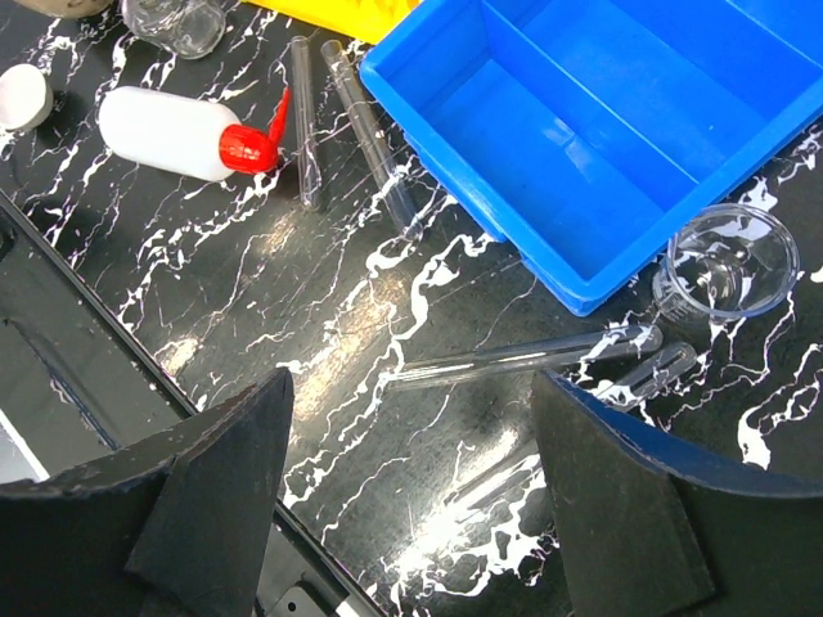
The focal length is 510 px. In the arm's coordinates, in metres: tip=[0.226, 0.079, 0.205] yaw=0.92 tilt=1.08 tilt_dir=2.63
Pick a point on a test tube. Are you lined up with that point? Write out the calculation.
Test tube: pixel (367, 129)
Where the gripper would land if it went straight down: (487, 396)
Error right in the image ≈ -0.085 m
Error up in the image ≈ 0.202 m
Image right, in the arm's axes = (cos(yaw), sin(yaw)) = (cos(0.92), sin(0.92)) = (0.606, 0.796)
Image up, in the arm's axes = (-sin(yaw), cos(yaw)) = (-0.796, 0.606)
Move = error right × image right + error up × image up = -0.085 × (0.606, 0.796) + 0.202 × (-0.796, 0.606) = (-0.212, 0.055) m
Goal = tip + move = (0.226, 0.079) + (-0.212, 0.055) = (0.014, 0.134) m
Length of the move = √((-0.212)² + 0.055²) = 0.219 m
Lined up (within 0.02 m)? 0.219 ≥ 0.02, so no
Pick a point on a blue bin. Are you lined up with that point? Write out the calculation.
Blue bin: pixel (584, 125)
Where the gripper would land if it went straight down: (487, 396)
Error right in the image ≈ 0.070 m
Error up in the image ≈ 0.169 m
Image right, in the arm's axes = (cos(yaw), sin(yaw)) = (cos(0.92), sin(0.92)) = (0.606, 0.796)
Image up, in the arm's axes = (-sin(yaw), cos(yaw)) = (-0.796, 0.606)
Move = error right × image right + error up × image up = 0.070 × (0.606, 0.796) + 0.169 × (-0.796, 0.606) = (-0.092, 0.158) m
Goal = tip + move = (0.226, 0.079) + (-0.092, 0.158) = (0.134, 0.237) m
Length of the move = √((-0.092)² + 0.158²) = 0.183 m
Lined up (within 0.02 m)? 0.183 ≥ 0.02, so no
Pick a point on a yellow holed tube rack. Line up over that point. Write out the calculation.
Yellow holed tube rack: pixel (367, 22)
Where the gripper would land if it went straight down: (487, 396)
Error right in the image ≈ -0.083 m
Error up in the image ≈ 0.289 m
Image right, in the arm's axes = (cos(yaw), sin(yaw)) = (cos(0.92), sin(0.92)) = (0.606, 0.796)
Image up, in the arm's axes = (-sin(yaw), cos(yaw)) = (-0.796, 0.606)
Move = error right × image right + error up × image up = -0.083 × (0.606, 0.796) + 0.289 × (-0.796, 0.606) = (-0.280, 0.109) m
Goal = tip + move = (0.226, 0.079) + (-0.280, 0.109) = (-0.054, 0.188) m
Length of the move = √((-0.280)² + 0.109²) = 0.300 m
Lined up before the move (within 0.02 m)? 0.300 ≥ 0.02, so no
